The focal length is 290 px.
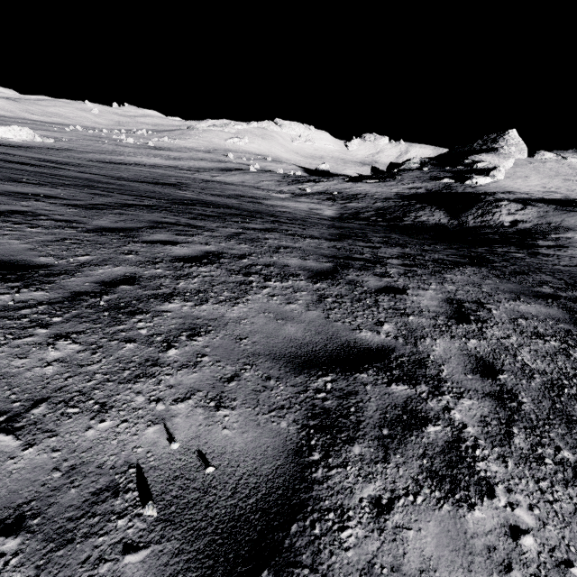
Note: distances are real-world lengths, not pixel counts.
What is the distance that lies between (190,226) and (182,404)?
585 centimetres

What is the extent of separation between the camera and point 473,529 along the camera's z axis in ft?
4.79

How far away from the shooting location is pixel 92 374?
2008 millimetres

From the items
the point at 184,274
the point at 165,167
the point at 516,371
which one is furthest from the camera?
the point at 165,167

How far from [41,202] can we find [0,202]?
0.77 metres

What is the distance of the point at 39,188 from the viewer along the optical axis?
8695 mm

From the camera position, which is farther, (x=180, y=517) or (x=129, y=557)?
(x=180, y=517)

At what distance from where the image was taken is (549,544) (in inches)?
57.1

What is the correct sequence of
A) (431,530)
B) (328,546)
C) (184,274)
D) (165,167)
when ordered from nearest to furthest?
(328,546) → (431,530) → (184,274) → (165,167)

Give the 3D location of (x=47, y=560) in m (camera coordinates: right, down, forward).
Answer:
(-0.93, 1.04, 1.11)

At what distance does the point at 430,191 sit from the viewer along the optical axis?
136ft

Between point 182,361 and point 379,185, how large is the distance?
4903 cm

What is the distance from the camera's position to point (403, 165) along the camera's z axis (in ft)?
214

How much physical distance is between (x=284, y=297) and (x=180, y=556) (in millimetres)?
2856

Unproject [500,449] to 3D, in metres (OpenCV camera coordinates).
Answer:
(1.45, 1.10, 1.97)

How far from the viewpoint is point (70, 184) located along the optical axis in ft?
37.2

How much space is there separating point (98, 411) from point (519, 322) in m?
5.23

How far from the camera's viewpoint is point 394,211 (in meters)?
27.4

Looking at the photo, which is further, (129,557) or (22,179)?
(22,179)

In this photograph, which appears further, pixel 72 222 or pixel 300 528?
pixel 72 222

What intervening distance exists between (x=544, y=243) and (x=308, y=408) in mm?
20818

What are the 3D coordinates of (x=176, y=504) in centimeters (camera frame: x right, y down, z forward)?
(-53, 102, 136)

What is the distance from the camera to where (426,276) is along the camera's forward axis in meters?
6.01
